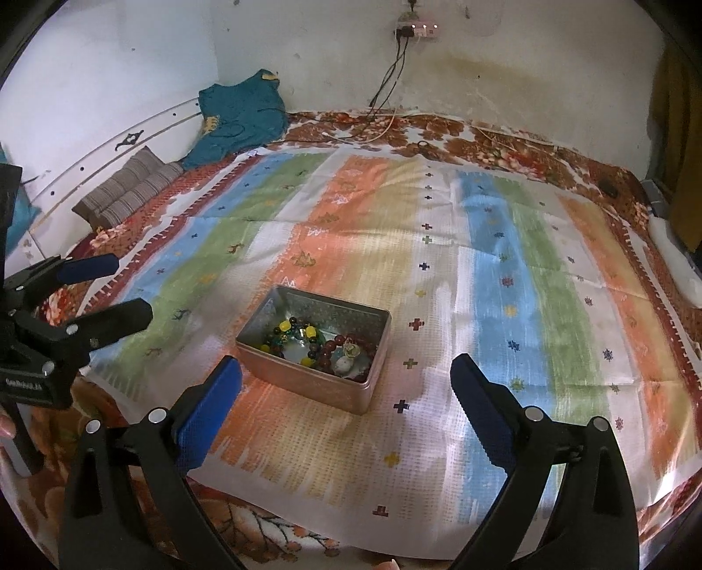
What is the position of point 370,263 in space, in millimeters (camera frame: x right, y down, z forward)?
(31, -37, 425)

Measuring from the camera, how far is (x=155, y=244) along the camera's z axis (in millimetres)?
485

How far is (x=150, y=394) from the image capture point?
24.7 cm

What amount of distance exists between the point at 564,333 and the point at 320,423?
364mm

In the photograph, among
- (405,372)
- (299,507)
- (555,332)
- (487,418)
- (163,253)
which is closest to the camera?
(487,418)

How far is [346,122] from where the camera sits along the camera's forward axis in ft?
3.069

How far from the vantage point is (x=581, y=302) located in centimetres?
34.5

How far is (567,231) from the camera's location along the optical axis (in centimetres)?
48.9

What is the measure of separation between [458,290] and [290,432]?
0.295 m

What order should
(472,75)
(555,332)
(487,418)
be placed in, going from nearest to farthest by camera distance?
(487,418) → (555,332) → (472,75)

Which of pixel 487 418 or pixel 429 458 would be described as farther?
pixel 429 458

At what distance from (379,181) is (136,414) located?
66.1cm

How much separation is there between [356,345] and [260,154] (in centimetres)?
79.3

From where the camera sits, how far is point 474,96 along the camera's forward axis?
0.777 m

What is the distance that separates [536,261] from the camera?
0.412 meters

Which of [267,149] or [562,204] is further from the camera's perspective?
[267,149]

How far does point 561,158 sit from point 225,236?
1152 mm

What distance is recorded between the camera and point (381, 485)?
0.646 feet

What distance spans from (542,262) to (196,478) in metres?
0.607

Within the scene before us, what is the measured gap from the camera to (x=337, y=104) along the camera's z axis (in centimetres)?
98.6

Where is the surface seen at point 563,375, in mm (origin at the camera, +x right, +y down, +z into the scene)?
(284, 118, 263)

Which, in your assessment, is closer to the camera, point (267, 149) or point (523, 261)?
point (523, 261)

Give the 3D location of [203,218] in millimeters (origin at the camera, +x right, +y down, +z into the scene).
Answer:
(-339, -159, 541)
